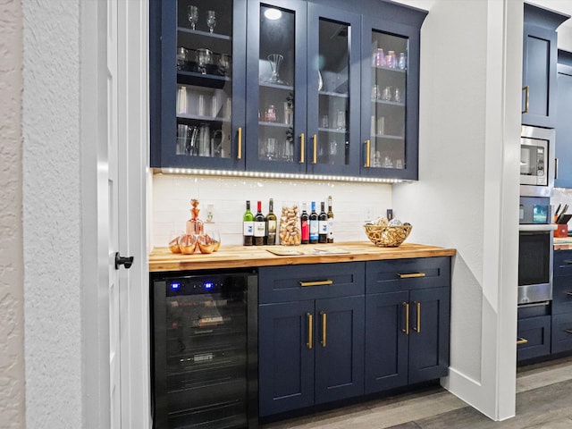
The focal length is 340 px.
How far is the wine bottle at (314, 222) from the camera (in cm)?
251.8
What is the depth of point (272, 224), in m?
2.412
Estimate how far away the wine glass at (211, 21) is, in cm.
203.1
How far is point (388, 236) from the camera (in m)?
2.330
